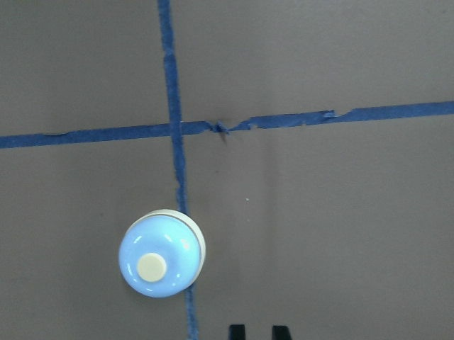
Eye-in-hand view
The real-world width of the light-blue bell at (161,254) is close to 0.06 m.
